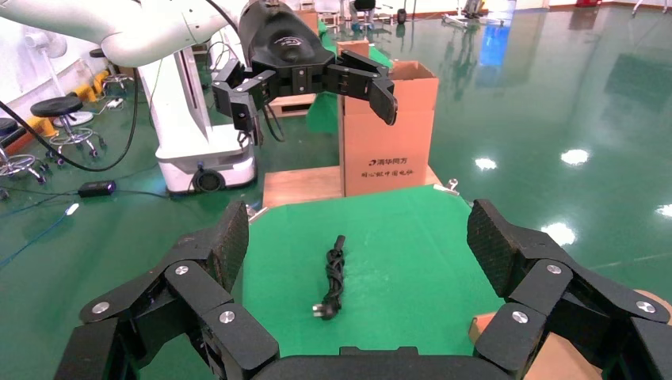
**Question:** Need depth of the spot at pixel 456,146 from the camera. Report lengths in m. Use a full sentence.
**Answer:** The spot at pixel 456,146 appears at a camera distance of 2.65 m.

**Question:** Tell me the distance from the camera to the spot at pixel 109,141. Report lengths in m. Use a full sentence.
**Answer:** The spot at pixel 109,141 appears at a camera distance of 3.18 m.

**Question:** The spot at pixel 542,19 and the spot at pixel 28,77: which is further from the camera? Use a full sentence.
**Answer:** Between the spot at pixel 542,19 and the spot at pixel 28,77, the more distant from the lens is the spot at pixel 542,19.

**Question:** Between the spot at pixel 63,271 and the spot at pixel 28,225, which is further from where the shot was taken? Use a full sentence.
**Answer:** When the spot at pixel 28,225 and the spot at pixel 63,271 are compared by camera distance, the farther is the spot at pixel 28,225.

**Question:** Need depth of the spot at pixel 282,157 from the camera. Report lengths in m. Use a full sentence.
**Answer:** Relative to the camera, the spot at pixel 282,157 sits at a depth of 2.73 m.

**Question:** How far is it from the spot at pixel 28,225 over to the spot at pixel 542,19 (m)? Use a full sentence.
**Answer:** The distance separating the spot at pixel 28,225 and the spot at pixel 542,19 is roughly 7.36 m.

